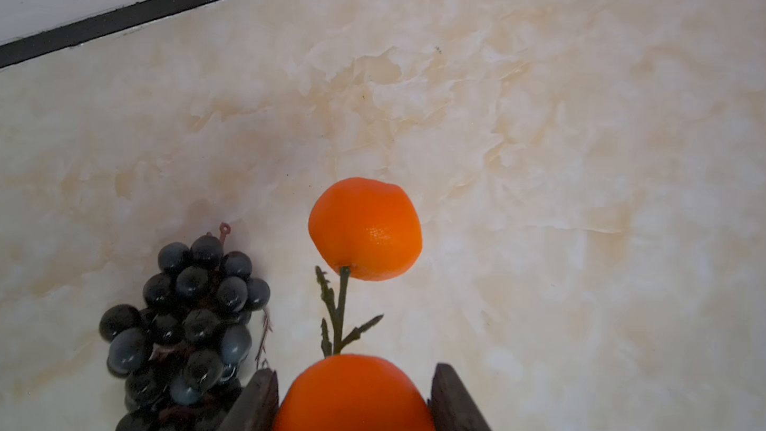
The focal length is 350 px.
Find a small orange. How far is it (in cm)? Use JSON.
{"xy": [361, 221], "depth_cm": 12.2}
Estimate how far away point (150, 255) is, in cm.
23.2
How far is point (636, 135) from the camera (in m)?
0.262
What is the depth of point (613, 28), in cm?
28.5
